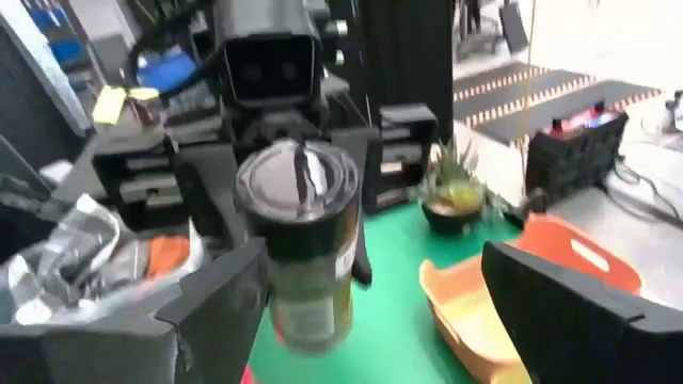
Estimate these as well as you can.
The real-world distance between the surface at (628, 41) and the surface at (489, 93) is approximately 186 centimetres.
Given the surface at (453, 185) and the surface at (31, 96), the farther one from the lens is the surface at (31, 96).
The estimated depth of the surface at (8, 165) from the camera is 150 centimetres.
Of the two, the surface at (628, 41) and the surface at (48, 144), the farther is the surface at (628, 41).
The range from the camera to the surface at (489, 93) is 338 centimetres.
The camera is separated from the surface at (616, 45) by 373 centimetres.
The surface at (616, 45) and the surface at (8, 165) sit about 518 centimetres from each other.
